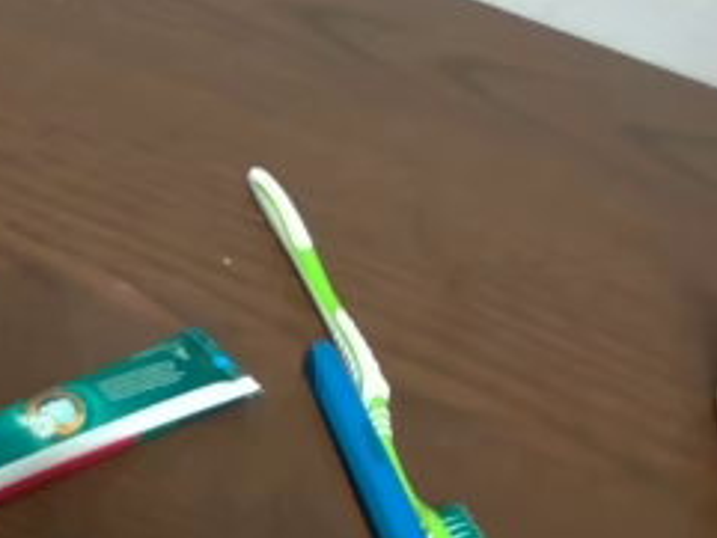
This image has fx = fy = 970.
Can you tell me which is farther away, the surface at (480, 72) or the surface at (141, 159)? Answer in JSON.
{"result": "surface at (480, 72)"}
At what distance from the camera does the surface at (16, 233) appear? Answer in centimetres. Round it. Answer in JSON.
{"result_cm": 33}
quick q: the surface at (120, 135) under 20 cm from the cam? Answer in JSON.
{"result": false}
